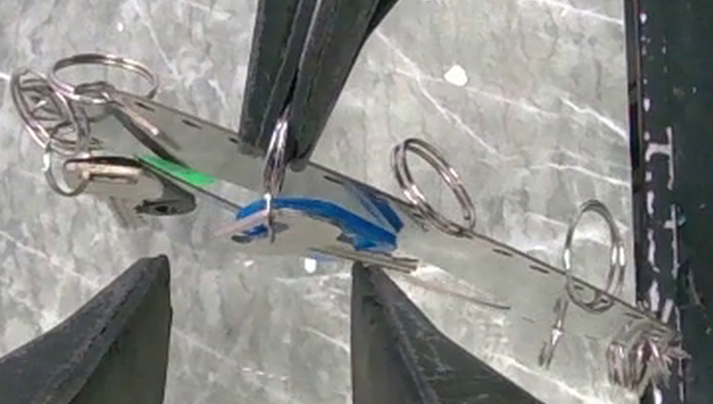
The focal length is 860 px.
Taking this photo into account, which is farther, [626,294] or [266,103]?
[626,294]

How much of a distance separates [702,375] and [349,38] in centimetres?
24.6

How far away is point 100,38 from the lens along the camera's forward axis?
0.444m

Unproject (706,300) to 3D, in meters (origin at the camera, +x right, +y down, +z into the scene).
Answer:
(0.131, 0.037, 0.334)

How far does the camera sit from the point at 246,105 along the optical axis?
0.145 metres

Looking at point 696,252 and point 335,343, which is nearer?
point 696,252

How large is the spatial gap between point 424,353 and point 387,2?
2.84 inches

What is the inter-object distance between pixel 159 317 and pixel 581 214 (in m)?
0.253

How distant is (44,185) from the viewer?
423 millimetres

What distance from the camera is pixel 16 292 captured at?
40.7 cm

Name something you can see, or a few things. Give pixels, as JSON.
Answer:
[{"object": "keyring", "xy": [462, 208]}]

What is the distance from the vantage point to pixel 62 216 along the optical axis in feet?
1.361

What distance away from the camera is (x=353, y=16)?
13.4cm

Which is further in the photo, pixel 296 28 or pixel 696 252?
pixel 696 252

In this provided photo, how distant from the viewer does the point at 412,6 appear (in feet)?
1.330

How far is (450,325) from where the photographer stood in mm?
355

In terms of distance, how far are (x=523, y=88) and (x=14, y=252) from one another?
0.257m

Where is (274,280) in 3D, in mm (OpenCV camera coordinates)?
(-37, 34, 378)
